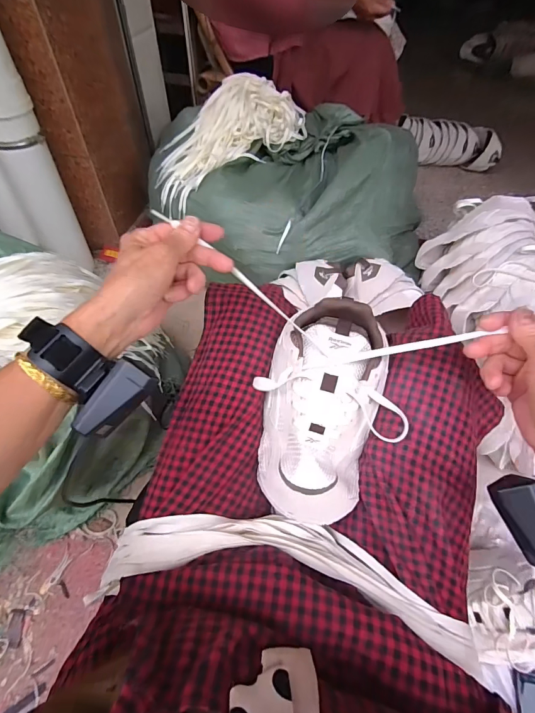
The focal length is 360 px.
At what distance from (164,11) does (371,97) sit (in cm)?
66.0

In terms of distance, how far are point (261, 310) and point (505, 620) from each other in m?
0.595

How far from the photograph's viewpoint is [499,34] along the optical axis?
1.999m

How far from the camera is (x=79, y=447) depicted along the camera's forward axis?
0.570m

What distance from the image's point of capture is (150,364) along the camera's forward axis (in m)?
0.700

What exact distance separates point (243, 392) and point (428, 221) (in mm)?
1020

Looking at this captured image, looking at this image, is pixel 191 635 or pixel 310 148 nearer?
pixel 191 635

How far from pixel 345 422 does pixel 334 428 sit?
0.013 m

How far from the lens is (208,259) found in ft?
1.163

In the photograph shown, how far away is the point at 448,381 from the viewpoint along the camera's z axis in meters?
0.377

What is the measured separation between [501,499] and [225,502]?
25.2 cm

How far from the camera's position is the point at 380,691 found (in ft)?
0.818

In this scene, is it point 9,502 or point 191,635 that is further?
point 9,502

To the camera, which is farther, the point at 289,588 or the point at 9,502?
the point at 9,502

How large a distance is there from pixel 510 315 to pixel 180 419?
1.114 ft

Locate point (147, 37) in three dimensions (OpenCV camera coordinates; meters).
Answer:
(-0.356, -0.948, 1.078)

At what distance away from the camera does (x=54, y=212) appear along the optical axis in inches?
36.14

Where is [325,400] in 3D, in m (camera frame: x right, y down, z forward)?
(0.059, 0.045, 0.371)

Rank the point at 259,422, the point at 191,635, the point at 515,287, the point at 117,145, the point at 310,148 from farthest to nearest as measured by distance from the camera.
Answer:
the point at 117,145, the point at 310,148, the point at 515,287, the point at 259,422, the point at 191,635

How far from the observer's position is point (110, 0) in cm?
81.4

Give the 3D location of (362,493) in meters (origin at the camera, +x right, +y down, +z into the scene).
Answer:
(0.098, 0.142, 0.374)

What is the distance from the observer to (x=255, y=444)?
1.332ft

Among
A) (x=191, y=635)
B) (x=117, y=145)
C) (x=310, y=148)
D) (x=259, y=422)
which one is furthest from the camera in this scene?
(x=117, y=145)
